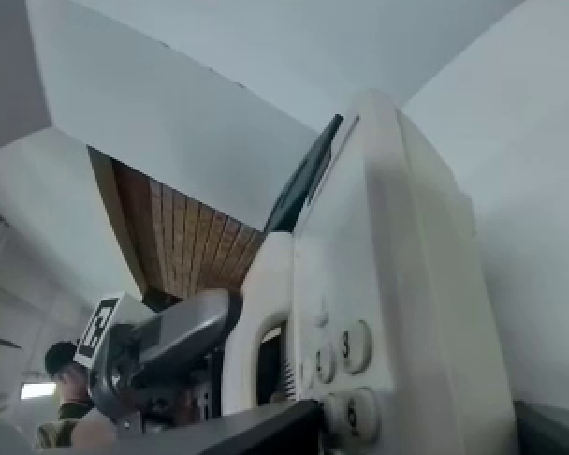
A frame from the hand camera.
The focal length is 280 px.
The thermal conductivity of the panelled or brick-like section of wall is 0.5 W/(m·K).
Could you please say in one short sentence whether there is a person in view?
Yes, a person is partly visible at the lower left.

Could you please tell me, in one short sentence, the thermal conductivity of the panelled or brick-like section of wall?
Its thermal conductivity is 0.5 W/(m·K).

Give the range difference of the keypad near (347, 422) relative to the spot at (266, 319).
-8.1 centimetres, approximately.

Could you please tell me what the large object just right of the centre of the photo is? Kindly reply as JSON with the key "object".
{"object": "pale device with numbered buttons"}

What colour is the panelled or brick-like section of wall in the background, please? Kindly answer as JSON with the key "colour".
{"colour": "brown"}

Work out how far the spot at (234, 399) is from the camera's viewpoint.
Estimated at 13.1 centimetres.

